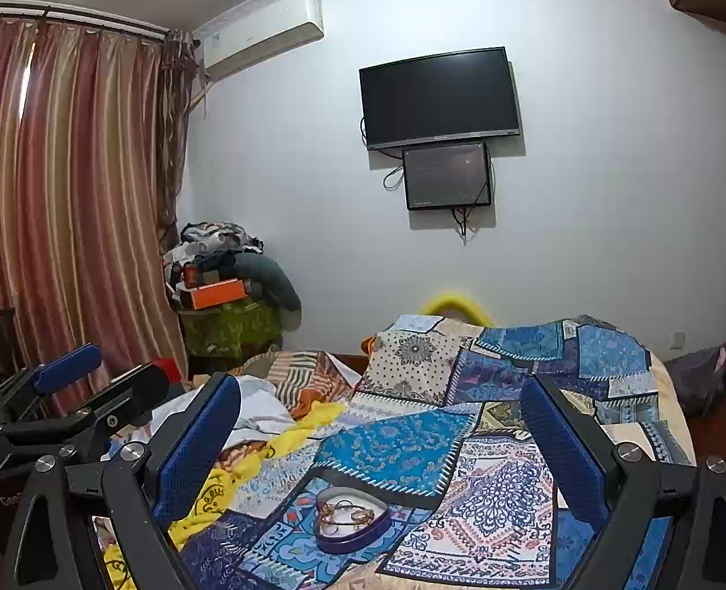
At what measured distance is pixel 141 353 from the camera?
167.5cm

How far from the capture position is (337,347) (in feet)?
6.734

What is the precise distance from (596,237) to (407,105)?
1.085 meters

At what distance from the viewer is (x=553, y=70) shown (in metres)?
1.229

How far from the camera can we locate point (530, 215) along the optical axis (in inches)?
57.80

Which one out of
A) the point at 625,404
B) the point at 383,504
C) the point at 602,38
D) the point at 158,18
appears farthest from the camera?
the point at 158,18

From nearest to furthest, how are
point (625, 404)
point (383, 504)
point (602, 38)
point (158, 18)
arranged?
point (383, 504), point (625, 404), point (602, 38), point (158, 18)

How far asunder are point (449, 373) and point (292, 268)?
1382 millimetres

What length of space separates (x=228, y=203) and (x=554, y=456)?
2.319 meters

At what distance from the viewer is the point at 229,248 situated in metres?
1.783

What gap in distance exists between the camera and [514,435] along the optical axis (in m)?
0.524

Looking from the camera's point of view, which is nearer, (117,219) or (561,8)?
(561,8)

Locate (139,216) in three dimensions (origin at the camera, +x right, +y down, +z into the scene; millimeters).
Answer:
(-1306, -442, 1729)

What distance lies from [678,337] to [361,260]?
70.18 inches

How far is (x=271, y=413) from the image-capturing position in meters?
1.013

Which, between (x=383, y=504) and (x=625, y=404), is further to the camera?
(x=625, y=404)

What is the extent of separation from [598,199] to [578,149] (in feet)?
0.808

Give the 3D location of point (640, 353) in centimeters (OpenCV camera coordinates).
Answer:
(71.8, 16.2, 70.5)

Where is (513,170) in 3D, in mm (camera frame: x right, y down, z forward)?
(688, -567, 1445)

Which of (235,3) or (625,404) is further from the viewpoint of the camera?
(235,3)

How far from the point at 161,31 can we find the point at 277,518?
2816 millimetres

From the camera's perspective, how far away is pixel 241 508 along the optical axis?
483 millimetres

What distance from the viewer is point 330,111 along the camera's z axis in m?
1.712
